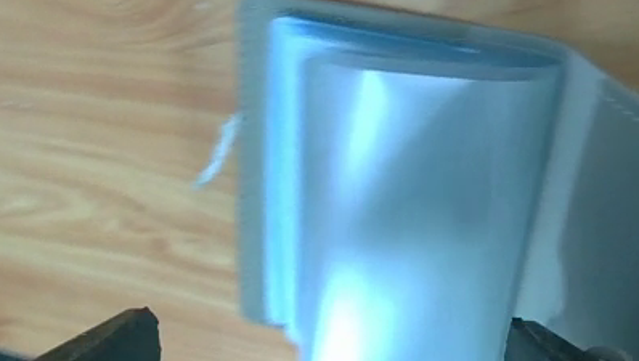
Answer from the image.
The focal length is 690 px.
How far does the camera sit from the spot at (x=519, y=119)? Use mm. 151 mm.
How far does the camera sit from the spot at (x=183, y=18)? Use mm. 195 mm.
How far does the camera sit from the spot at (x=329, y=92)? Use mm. 156 mm.
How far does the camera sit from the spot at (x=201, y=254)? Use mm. 229 mm.
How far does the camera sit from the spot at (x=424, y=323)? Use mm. 170 mm.
